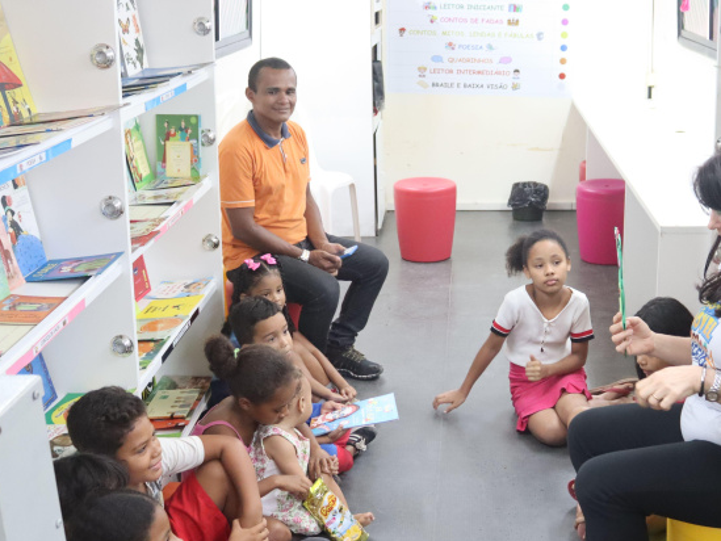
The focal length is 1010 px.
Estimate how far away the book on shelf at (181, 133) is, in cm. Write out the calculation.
Endpoints: (194, 114), (194, 180)
Real size ≈ 23.5 cm
Size in the image = 180 − 114 = 66 px
Depth = focal length × real size ÷ size in the image = 1010 × 23.5 ÷ 66 = 359.6 cm
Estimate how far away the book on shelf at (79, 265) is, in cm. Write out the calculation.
Endpoints: (26, 280), (122, 254)
Real size ≈ 25.5 cm
Size in the image = √((122 − 26)² + (280 − 254)²) = 99 px
Depth = focal length × real size ÷ size in the image = 1010 × 25.5 ÷ 99 = 260.2 cm
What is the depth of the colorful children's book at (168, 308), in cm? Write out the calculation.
Endpoints: (137, 310), (197, 305)
Real size ≈ 19.9 cm
Size in the image = √((197 − 137)² + (310 − 305)²) = 60 px
Depth = focal length × real size ÷ size in the image = 1010 × 19.9 ÷ 60 = 335.0 cm
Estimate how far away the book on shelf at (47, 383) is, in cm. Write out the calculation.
Endpoints: (29, 362), (56, 399)
Real size ≈ 12.3 cm
Size in the image = √((56 − 29)² + (399 − 362)²) = 46 px
Depth = focal length × real size ÷ size in the image = 1010 × 12.3 ÷ 46 = 270.1 cm
